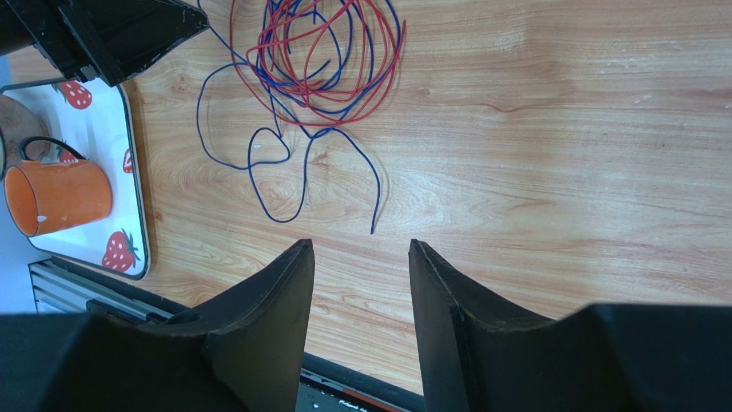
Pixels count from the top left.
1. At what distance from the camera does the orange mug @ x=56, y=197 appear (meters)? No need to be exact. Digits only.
0.44
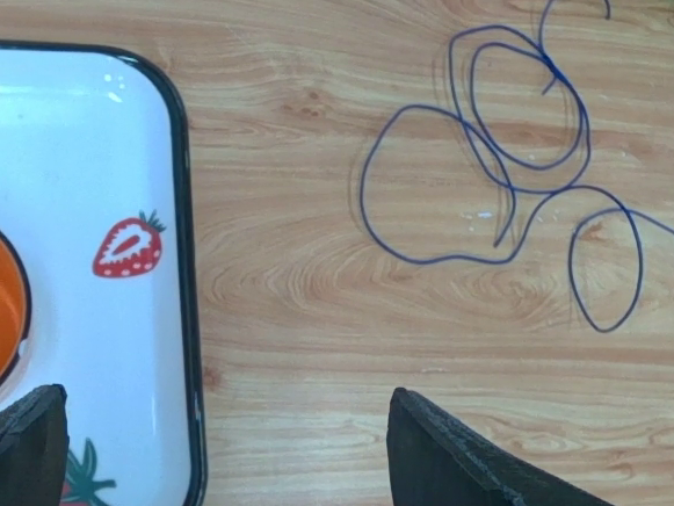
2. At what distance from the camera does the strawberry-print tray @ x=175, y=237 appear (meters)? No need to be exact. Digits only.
0.39
